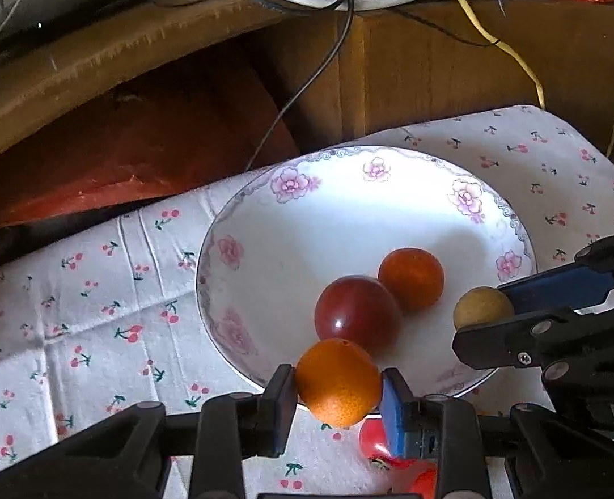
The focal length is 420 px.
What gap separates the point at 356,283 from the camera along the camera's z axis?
192 millimetres

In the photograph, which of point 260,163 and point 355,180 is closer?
point 355,180

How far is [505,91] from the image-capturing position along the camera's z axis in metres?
0.347

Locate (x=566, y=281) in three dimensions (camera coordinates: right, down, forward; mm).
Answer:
(100, 11, 141)

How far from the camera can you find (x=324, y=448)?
0.183m

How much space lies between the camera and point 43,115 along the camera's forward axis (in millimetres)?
180

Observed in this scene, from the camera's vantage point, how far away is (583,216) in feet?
0.844

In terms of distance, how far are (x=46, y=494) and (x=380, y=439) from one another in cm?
14.1

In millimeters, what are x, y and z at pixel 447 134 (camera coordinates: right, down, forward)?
(111, -94, 317)

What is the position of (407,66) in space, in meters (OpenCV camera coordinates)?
(0.075, -0.141, 0.296)

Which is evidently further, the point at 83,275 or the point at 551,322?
the point at 83,275

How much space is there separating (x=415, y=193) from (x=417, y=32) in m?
0.127

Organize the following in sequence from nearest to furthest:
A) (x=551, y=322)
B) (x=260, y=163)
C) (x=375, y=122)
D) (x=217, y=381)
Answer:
(x=551, y=322) → (x=217, y=381) → (x=375, y=122) → (x=260, y=163)

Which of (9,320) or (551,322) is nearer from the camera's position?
(551,322)

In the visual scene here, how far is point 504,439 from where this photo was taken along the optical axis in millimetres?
87

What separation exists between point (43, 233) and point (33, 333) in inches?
3.49

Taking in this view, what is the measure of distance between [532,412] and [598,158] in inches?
12.11

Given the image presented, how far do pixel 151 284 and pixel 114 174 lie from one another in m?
0.089

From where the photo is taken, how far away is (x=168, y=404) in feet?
0.669

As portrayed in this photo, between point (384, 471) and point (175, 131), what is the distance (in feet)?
0.931

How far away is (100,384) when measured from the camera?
0.212 m

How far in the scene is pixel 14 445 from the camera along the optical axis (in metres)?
0.183

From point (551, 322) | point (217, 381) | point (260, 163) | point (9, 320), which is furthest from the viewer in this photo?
point (260, 163)
